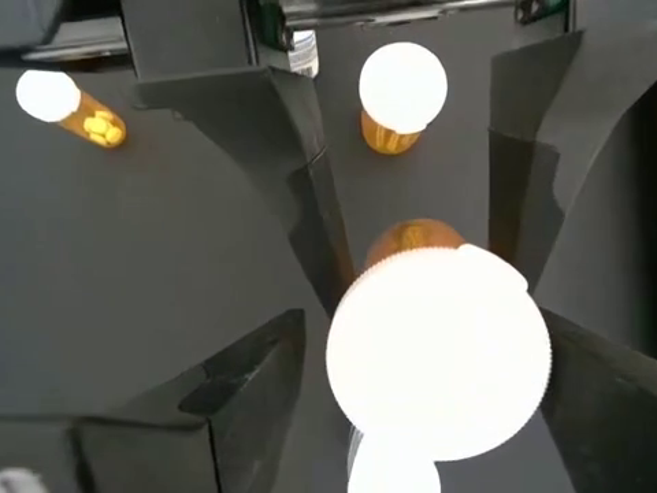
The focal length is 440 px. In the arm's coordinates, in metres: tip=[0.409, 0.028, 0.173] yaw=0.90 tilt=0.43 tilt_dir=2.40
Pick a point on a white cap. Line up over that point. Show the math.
White cap: pixel (438, 348)
Spot straight below the gripper: (411, 324)
Offset right in the picture ≈ 0.003 m
Offset up in the picture ≈ -0.003 m
Picture right, in the arm's axes = (cos(yaw), sin(yaw)) = (cos(0.90), sin(0.90)) = (0.622, 0.783)
Picture up, in the arm's axes = (-sin(yaw), cos(yaw)) = (-0.783, 0.622)
Move = offset right * picture right + offset up * picture up = 0.003 * (0.622, 0.783) + (-0.003) * (-0.783, 0.622) = (0.004, 0.000) m
Goal = tip + move = (0.409, 0.028) + (0.004, 0.000) = (0.413, 0.028) m
Length of the move = sqrt(0.004^2 + 0.000^2) = 0.004 m
Lined up already (within 0.02 m)? 0.004 < 0.02, so yes
